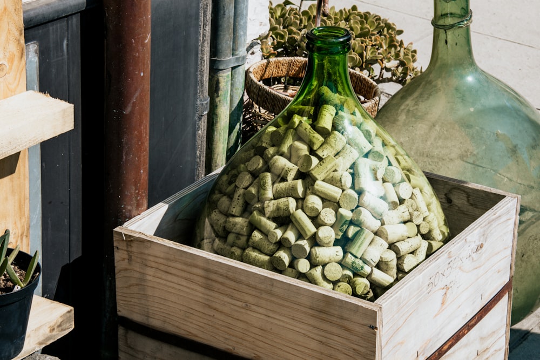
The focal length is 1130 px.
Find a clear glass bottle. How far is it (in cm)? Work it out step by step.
Location: (324, 188)
Edges: (307, 33), (357, 294)
Size in the image = sqrt((357 - 307)^2 + (294 - 33)^2) = 266 px
True size ≈ 35.9 cm
Distance from the camera = focal length * true size / size in the image = 1130 * 35.9 / 266 = 152.5 cm
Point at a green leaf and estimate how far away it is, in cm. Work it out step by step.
Location: (31, 268)
Edges: (24, 285), (38, 251)
Size in the image = sqrt((38 - 24)^2 + (285 - 251)^2) = 37 px
True size ≈ 5.2 cm
Distance from the camera = focal length * true size / size in the image = 1130 * 5.2 / 37 = 158.8 cm
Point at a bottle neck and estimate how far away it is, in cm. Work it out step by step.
Location: (328, 61)
Edges: (326, 86), (330, 27)
Size in the image = sqrt((330 - 326)^2 + (86 - 27)^2) = 59 px
True size ≈ 8.1 cm
Distance from the camera = focal length * true size / size in the image = 1130 * 8.1 / 59 = 155.1 cm
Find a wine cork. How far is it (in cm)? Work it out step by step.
Location: (289, 189)
Edges: (272, 190), (305, 188)
Size in the image = sqrt((305 - 272)^2 + (190 - 188)^2) = 33 px
True size ≈ 4.4 cm
Distance from the camera = focal length * true size / size in the image = 1130 * 4.4 / 33 = 150.7 cm
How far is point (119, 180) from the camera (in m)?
1.767
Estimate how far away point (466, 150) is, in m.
1.944
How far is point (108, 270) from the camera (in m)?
1.877
